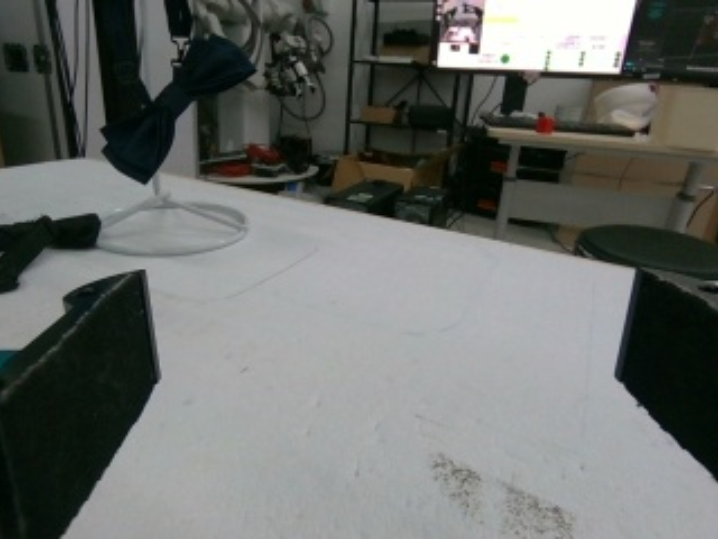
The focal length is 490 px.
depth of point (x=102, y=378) Relative to the camera, point (x=102, y=378) sits at a depth of 70mm.
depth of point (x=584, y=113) Relative to the camera, point (x=584, y=113) sits at a depth of 1672mm.
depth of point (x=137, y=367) Relative to the camera, point (x=137, y=367) sits at a depth of 81mm.
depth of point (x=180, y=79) Relative to the camera, point (x=180, y=79) sits at a depth of 323mm.
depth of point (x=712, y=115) Relative to the camera, point (x=712, y=115) sits at a depth of 1238mm.
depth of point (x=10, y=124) Relative to the camera, point (x=10, y=124) sits at a depth of 2089mm.
